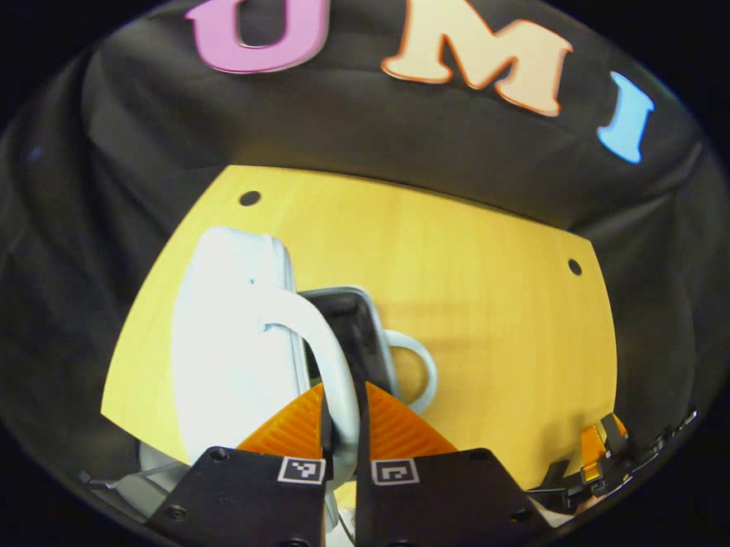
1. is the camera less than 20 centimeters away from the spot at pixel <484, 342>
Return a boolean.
False
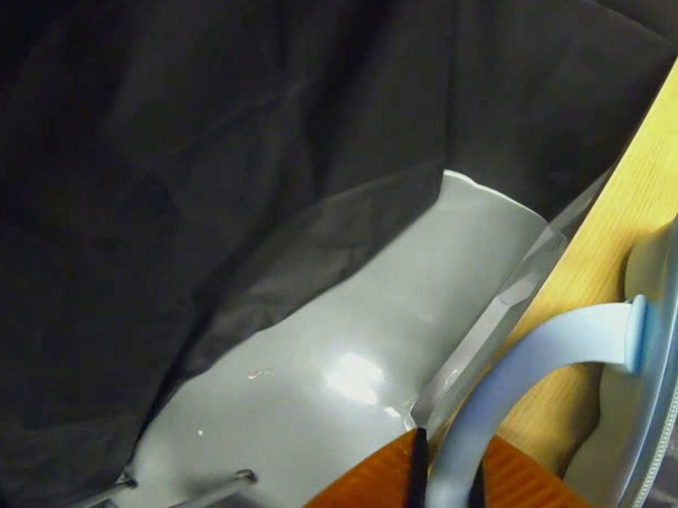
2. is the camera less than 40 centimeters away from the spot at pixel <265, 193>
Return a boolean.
False
